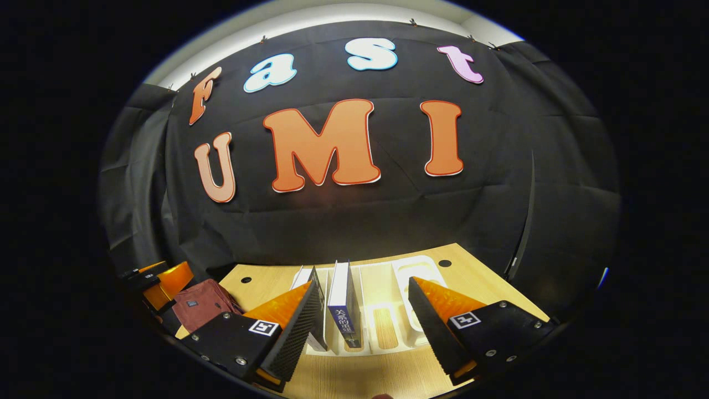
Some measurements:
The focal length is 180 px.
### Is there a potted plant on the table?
No, there isn't

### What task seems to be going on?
Handling books in a rack

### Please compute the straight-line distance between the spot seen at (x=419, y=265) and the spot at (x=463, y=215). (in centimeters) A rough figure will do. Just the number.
41

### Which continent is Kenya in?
Africa

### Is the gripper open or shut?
Open

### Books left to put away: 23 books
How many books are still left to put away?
There are 23 books left to put away.

